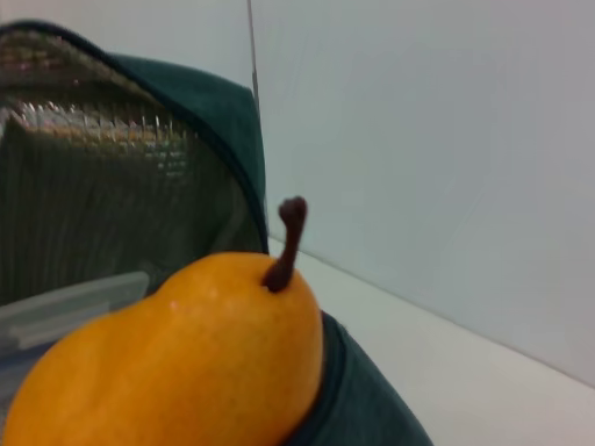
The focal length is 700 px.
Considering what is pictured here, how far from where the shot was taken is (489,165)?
1.376 ft

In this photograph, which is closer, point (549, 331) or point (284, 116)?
point (549, 331)

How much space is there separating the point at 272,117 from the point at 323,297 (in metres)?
0.15

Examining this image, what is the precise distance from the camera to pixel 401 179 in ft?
1.57

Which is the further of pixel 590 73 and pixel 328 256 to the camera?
pixel 328 256

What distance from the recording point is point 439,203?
1.511ft

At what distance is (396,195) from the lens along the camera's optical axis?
19.21 inches

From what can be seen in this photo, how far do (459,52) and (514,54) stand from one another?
0.04m

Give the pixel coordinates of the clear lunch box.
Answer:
(24,337)

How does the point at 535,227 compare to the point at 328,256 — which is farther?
the point at 328,256

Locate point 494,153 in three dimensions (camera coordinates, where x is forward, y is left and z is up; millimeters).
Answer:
(414, -114, 40)

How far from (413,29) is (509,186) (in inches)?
4.31

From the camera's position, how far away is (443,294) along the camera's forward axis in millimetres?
491

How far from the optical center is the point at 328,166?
1.747 feet

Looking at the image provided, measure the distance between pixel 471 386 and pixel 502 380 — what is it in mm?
21

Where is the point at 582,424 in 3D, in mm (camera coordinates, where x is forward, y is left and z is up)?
(409, -162, -115)

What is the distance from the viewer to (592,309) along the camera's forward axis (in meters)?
0.40

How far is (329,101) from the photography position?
50.5 centimetres
